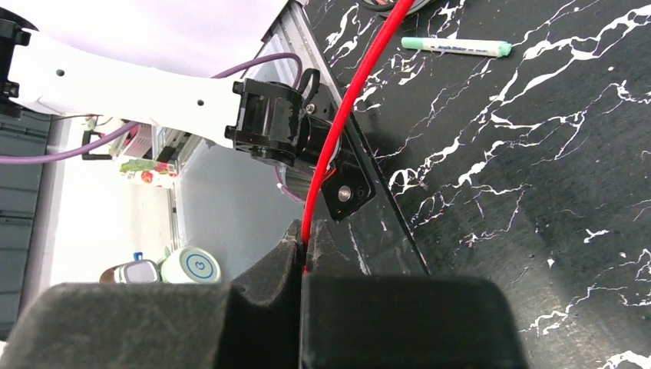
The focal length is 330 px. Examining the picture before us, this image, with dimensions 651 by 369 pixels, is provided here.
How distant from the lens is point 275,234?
514mm

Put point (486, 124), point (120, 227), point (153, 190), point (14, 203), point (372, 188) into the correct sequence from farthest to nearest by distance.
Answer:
point (120, 227)
point (14, 203)
point (153, 190)
point (372, 188)
point (486, 124)

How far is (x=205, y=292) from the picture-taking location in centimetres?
3.3

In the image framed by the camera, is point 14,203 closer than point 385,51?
No

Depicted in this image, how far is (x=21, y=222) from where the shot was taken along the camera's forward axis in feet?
5.868

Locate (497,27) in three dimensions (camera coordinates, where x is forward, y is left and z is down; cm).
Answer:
(31.4, -16.3, -15.3)

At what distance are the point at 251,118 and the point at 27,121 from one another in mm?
2547

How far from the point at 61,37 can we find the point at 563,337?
730 millimetres

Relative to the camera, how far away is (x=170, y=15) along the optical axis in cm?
53.9

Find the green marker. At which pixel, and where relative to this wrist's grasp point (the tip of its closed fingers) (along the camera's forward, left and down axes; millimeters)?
(457, 48), offset (184, -140, -158)

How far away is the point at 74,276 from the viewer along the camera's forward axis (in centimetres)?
183.9

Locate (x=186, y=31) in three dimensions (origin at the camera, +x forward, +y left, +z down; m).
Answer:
(0.569, 0.241, -0.269)

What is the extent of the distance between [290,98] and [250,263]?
1.011 ft

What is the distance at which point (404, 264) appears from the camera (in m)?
0.347

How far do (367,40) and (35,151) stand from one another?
2.452m

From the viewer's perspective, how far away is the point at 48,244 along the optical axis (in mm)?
1834

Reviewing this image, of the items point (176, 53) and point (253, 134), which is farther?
point (176, 53)

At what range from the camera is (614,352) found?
0.724 feet

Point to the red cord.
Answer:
[345, 108]
